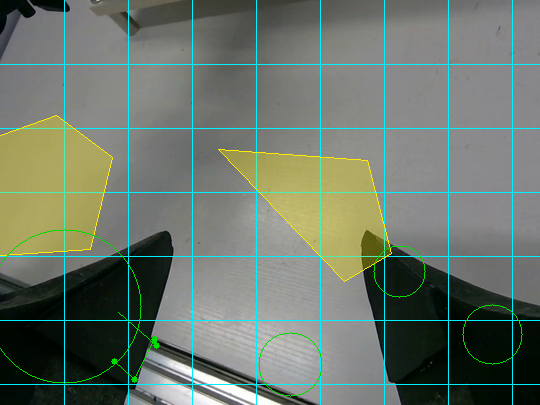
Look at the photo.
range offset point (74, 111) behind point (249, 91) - 11.3 cm
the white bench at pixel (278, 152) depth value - 36.3 cm
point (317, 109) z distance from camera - 36.0 cm
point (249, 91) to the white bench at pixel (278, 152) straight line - 9.5 cm
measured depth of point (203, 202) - 38.0 cm
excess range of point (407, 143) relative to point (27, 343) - 25.1 cm
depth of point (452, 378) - 7.2 cm
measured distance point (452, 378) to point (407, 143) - 27.6 cm
